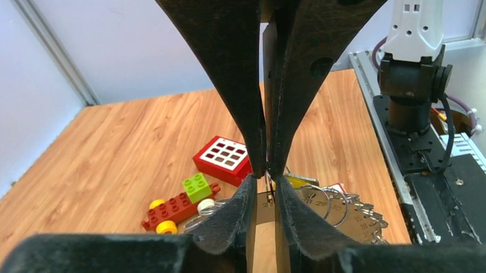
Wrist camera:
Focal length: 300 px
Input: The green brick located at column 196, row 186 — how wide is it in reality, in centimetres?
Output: roughly 3.1 cm
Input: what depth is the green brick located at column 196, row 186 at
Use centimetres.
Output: roughly 42.7 cm
